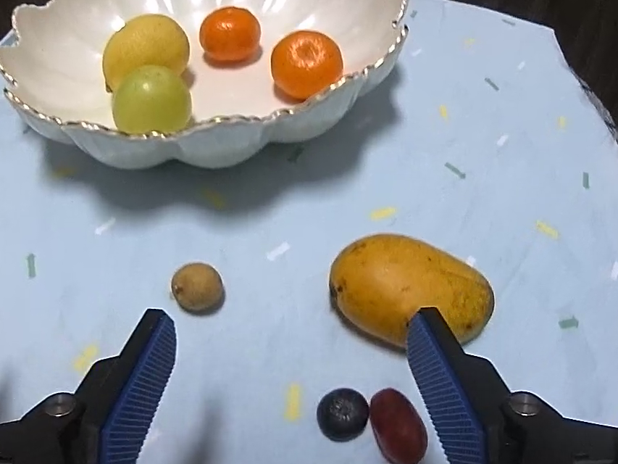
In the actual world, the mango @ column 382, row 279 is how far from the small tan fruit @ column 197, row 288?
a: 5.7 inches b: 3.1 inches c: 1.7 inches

b

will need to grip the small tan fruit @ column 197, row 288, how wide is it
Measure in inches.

0.9 inches

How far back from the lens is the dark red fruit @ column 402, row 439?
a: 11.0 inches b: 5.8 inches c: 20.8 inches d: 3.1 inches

b

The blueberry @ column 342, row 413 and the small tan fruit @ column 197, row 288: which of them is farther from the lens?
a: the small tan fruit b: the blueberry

a

